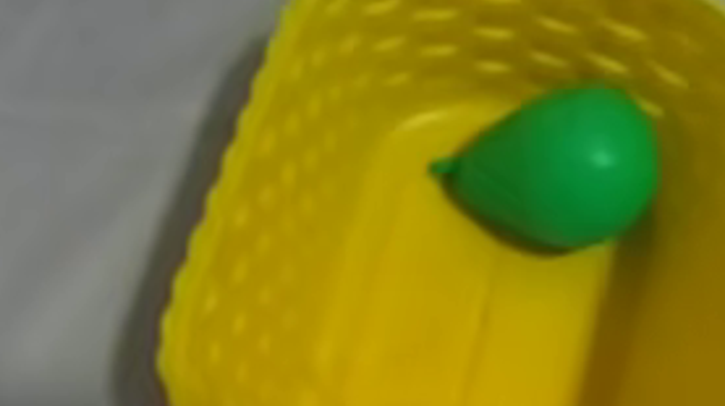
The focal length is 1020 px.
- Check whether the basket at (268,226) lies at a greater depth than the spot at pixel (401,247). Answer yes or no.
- No
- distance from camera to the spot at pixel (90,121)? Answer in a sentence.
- Its depth is about 489 millimeters.
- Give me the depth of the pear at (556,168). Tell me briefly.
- About 406 millimeters.
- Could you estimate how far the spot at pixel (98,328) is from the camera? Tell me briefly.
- 442 millimeters or so.
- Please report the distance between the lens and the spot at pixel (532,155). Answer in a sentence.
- I'd estimate 411 millimeters.
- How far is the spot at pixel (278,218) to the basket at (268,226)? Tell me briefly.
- Roughly 12 millimeters in a straight line.
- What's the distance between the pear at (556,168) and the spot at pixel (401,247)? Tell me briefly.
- About 82 millimeters, straight-line.
